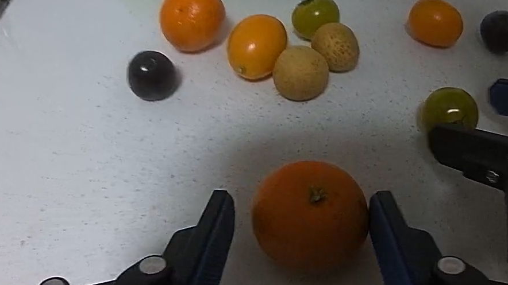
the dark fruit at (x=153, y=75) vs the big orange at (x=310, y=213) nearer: the big orange
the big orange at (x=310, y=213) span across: 3.9 centimetres
